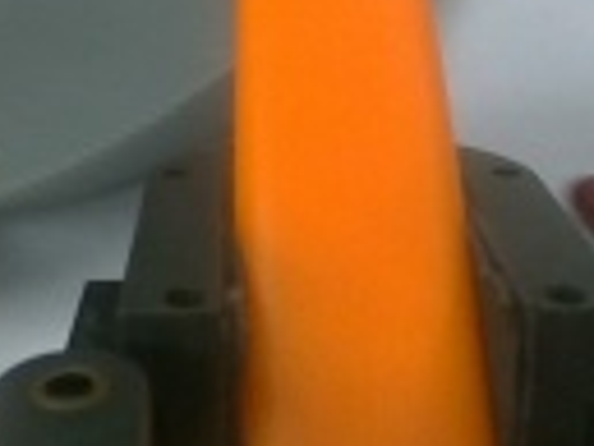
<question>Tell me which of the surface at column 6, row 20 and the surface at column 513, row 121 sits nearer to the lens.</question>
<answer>the surface at column 513, row 121</answer>
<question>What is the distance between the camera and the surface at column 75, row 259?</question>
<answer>23.0 centimeters</answer>
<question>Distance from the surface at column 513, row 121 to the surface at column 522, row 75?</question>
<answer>1.2 centimeters</answer>
